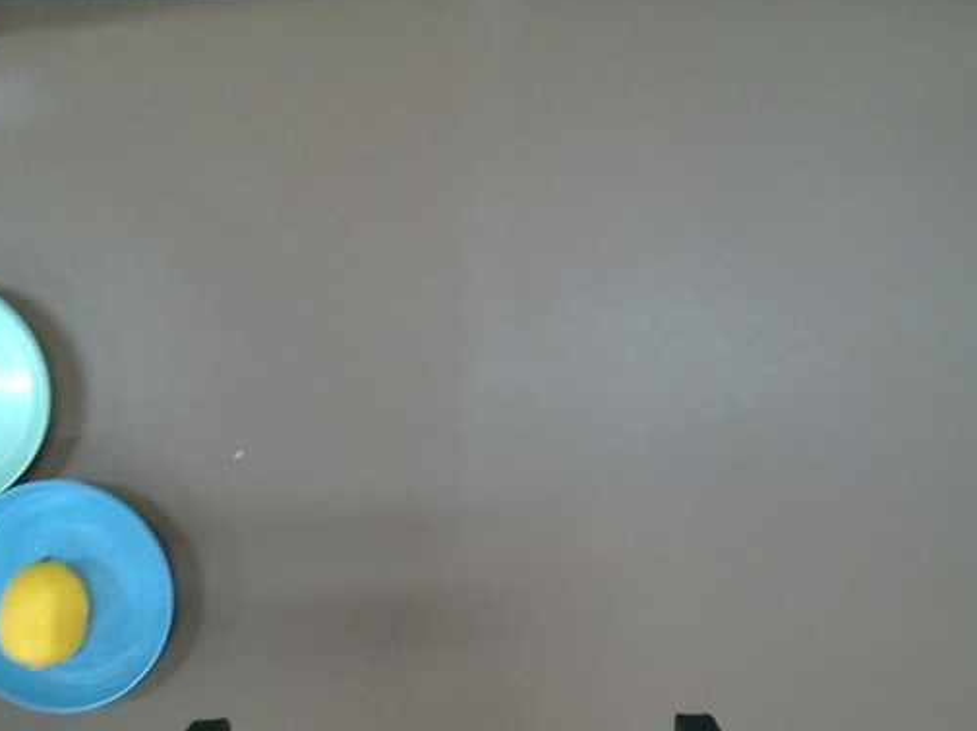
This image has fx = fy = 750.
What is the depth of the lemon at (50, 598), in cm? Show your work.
Actual size ≈ 8.4 cm
Endpoints: (25, 663), (65, 563)
Size in pixels = √((65 - 25)² + (663 - 563)²) = 108 px
Distance from the camera = focal length · actual size / size in pixels = 750 · 8.4 / 108 = 58.3 cm
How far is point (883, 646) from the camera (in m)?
0.625
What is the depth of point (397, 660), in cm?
64.5
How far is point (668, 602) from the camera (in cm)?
63.1
